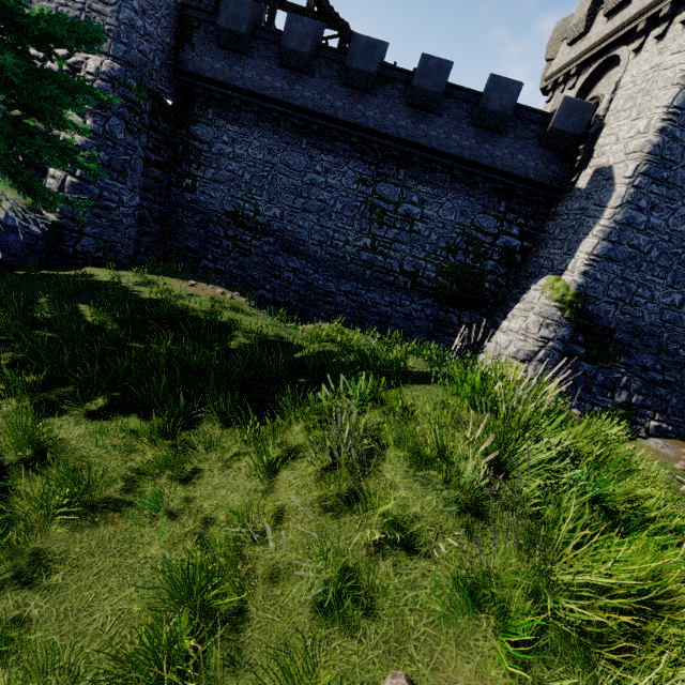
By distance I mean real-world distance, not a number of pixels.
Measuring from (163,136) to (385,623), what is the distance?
20.8m

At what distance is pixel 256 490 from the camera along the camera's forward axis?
5.06 m

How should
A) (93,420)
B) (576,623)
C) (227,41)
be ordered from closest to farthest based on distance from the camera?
(576,623) < (93,420) < (227,41)

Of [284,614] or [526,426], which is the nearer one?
[284,614]

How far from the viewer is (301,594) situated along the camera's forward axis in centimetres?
375

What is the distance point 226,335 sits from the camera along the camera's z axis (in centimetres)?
1052

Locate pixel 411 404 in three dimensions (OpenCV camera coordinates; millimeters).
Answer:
(1186, 1057, 5883)

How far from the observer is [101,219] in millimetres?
14094

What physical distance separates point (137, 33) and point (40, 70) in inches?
410

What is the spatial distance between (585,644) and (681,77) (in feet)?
53.7

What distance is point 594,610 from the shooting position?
3092 mm

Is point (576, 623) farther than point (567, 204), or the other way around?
point (567, 204)

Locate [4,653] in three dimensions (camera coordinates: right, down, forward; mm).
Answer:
(-3418, 3147, 3467)

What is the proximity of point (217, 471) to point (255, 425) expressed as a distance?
1.25 meters

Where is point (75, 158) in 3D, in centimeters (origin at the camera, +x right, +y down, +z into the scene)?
(-717, -493, 920)

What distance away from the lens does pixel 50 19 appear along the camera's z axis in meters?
7.01

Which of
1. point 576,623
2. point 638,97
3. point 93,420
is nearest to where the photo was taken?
point 576,623

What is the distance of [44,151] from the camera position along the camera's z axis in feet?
24.1

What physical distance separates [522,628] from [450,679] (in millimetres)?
803

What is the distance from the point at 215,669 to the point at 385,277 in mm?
16379

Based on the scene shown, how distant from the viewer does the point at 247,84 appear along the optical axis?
52.5ft

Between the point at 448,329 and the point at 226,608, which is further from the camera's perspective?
the point at 448,329

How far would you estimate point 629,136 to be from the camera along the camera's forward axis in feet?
40.7
